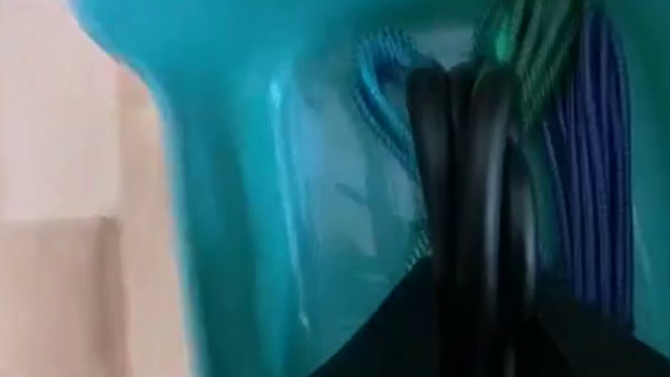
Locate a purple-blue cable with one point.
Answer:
(602,150)

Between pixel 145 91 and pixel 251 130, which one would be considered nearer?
pixel 251 130

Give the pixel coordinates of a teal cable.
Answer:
(381, 72)

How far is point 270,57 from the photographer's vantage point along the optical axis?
0.536 ft

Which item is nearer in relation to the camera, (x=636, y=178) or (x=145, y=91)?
(x=636, y=178)

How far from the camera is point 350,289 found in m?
0.172

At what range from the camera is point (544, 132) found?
0.482ft

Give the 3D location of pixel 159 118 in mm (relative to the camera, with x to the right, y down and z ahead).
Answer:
(-58, -24, 195)

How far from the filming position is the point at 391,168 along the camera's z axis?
0.170m

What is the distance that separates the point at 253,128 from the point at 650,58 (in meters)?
0.116

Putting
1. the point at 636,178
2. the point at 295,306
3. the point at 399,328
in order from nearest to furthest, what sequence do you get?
1. the point at 399,328
2. the point at 636,178
3. the point at 295,306

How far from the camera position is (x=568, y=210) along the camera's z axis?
0.145 m

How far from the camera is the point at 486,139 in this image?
7.9cm

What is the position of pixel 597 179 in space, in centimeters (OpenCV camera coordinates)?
(7.2, -0.2, 14.3)

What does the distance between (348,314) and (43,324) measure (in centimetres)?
10.5

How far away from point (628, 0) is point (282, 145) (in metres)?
0.109

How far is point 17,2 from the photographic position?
0.682 ft

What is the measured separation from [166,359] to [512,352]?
144 millimetres

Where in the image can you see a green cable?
(534,19)

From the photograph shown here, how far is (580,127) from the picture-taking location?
0.472 feet
